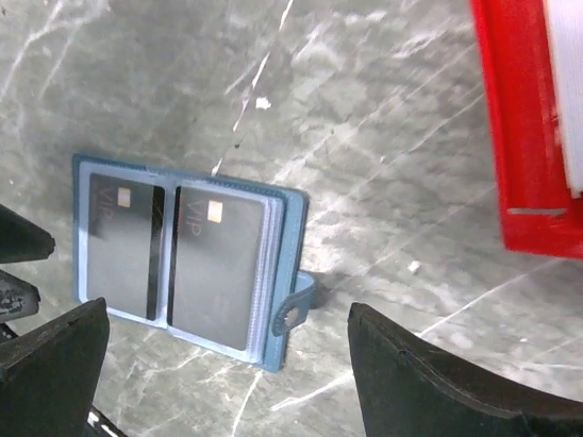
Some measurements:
To pick up the blue card holder, how wide is it across, in mm? -> 98 millimeters
I need the length of the dark credit card @ 217,231. (in mm) -> 84 millimeters
Please report the distance between the lens and the blue card holder. (in mm) -> 260 millimeters
